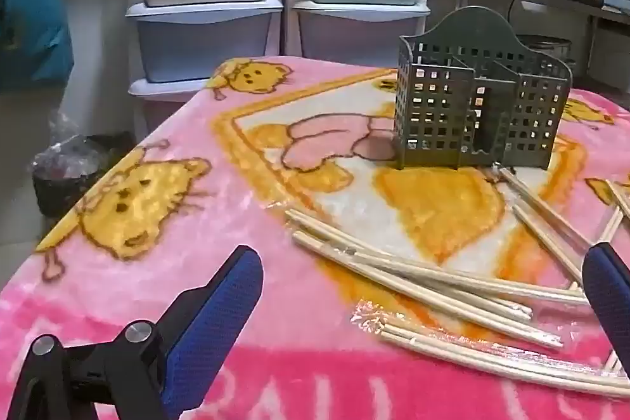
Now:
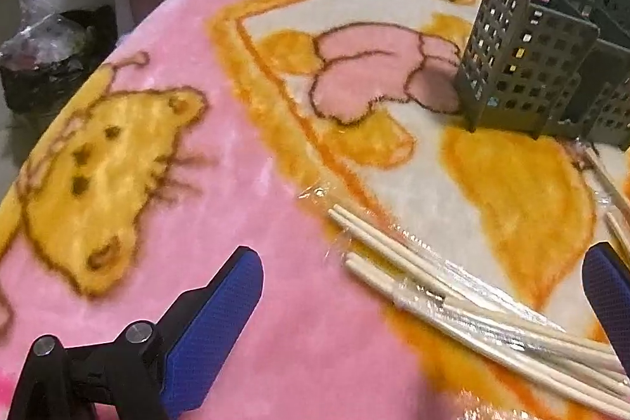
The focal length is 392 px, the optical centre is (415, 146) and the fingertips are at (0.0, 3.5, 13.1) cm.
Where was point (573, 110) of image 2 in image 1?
[484, 141]
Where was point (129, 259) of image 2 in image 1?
[153, 241]
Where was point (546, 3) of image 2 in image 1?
[432, 62]
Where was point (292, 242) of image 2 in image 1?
[261, 229]
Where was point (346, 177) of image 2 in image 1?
[302, 197]
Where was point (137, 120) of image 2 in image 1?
[161, 175]
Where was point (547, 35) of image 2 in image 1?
[436, 84]
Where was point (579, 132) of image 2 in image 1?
[494, 159]
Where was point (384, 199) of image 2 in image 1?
[326, 207]
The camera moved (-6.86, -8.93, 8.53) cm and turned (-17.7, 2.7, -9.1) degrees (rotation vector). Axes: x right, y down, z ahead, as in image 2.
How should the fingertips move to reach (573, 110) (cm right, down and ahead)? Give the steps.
In image 1: (484, 141)
Lens distortion: too large to triangulate
Estimated depth ≈ 30.7 cm
Right of the camera ≈ 13.2 cm
Down from the camera ≈ -3.0 cm
From the fingertips = (right, down, depth) - fingertips = (13.2, -3.0, 30.7) - (0.0, 3.5, 13.1) = (13.2, -6.5, 17.6) cm
Between the fingers? no
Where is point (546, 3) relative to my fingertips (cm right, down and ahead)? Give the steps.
In image 1: (432, 62)
Lens distortion: too large to triangulate
Estimated depth ≈ 30.3 cm
Right of the camera ≈ 11.1 cm
Down from the camera ≈ -12.1 cm
From the fingertips = (right, down, depth) - fingertips = (11.1, -12.1, 30.3) - (0.0, 3.5, 13.1) = (11.1, -15.6, 17.2) cm
Between the fingers? no
